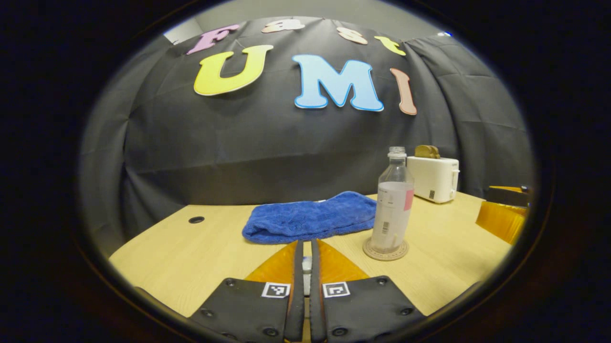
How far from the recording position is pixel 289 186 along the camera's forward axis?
0.548m

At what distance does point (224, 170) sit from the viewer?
0.500 m

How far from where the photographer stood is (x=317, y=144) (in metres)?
0.533

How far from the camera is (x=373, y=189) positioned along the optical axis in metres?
0.587

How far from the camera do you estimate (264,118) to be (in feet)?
1.616

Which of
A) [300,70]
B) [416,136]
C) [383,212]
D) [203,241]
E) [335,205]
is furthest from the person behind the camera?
[416,136]

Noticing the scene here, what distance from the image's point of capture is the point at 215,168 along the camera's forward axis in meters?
0.491

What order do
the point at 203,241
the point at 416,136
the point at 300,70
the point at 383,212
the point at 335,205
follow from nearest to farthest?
the point at 383,212 < the point at 203,241 < the point at 335,205 < the point at 300,70 < the point at 416,136

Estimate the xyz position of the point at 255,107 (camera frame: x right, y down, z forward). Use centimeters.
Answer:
(-18.3, -28.0, 48.1)

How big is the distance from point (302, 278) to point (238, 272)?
0.199 metres

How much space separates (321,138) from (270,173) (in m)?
0.229

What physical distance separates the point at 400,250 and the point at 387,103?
2.116 feet

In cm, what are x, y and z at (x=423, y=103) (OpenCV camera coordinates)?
(64.2, -44.7, 55.0)

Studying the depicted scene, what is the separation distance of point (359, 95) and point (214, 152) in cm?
61.6

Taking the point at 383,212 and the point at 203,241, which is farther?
the point at 203,241

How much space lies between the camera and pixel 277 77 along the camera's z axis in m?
0.473

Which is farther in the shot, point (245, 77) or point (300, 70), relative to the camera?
point (300, 70)

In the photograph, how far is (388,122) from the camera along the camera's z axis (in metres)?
0.549

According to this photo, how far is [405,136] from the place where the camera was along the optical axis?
0.566 metres

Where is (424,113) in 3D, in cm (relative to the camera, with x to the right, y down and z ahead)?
(63.0, -37.2, 55.9)

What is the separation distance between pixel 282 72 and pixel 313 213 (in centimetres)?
59.3

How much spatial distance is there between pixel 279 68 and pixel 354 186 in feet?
2.066

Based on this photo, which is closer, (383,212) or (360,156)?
(383,212)
